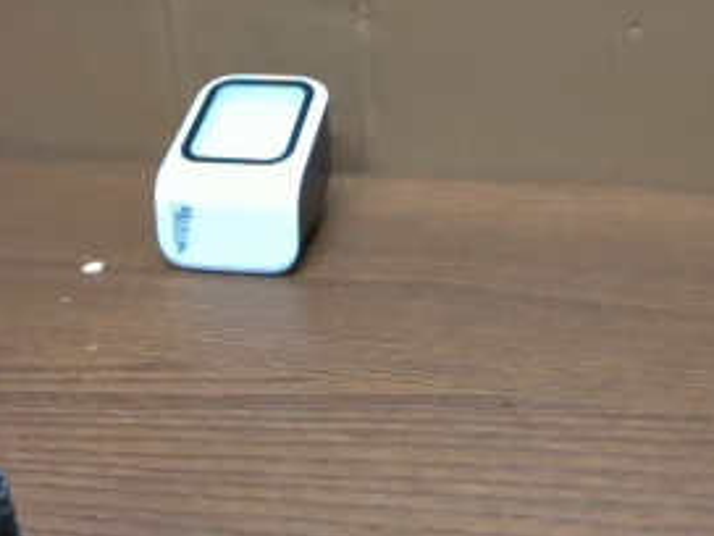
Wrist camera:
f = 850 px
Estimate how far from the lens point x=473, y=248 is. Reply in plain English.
Roughly 544 mm.
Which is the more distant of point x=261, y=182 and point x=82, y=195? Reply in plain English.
The more distant is point x=82, y=195.
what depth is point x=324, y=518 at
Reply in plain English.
The camera is 351 mm from point x=324, y=518.
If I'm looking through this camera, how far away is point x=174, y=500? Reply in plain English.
It's about 367 mm away.
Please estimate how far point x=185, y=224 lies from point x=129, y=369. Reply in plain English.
Straight line: 106 mm.
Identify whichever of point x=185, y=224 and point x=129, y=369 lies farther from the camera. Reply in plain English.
Farther: point x=185, y=224
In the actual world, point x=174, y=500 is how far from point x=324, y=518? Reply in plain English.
I'd say 64 mm.
